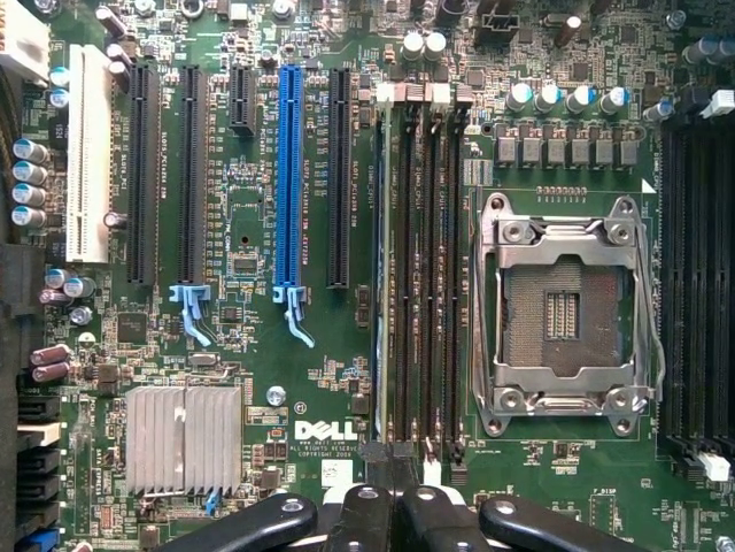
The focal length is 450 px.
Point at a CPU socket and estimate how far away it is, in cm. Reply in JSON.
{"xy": [563, 305], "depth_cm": 19.2}
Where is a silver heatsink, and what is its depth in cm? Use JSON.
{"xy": [185, 431], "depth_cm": 18.3}
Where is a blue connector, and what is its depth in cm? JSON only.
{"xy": [190, 296], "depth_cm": 17.8}
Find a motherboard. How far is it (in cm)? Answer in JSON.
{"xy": [312, 230], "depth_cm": 19.2}
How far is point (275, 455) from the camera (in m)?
0.191
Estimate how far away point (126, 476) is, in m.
0.181
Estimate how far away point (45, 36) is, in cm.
18.7
